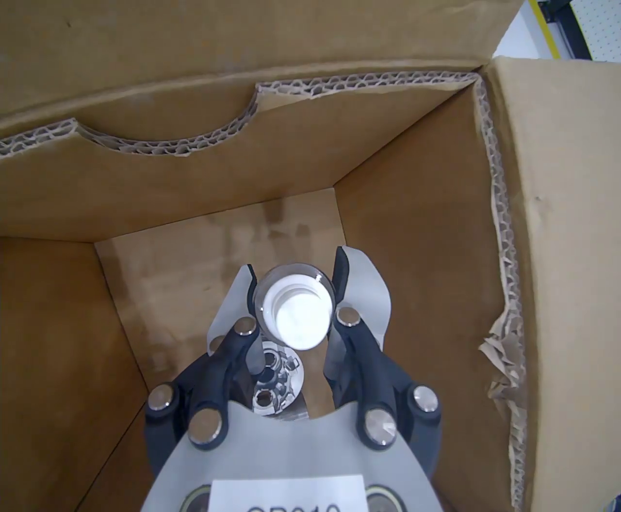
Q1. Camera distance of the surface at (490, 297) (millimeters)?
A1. around 105 mm

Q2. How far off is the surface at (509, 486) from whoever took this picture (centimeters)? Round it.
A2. around 12 cm

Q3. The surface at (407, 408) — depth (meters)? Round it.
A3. around 0.06 m

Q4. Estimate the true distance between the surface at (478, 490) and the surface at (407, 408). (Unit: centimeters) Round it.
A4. around 17 cm

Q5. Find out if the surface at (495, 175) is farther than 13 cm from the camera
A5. no

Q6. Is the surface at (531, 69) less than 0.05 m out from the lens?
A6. no

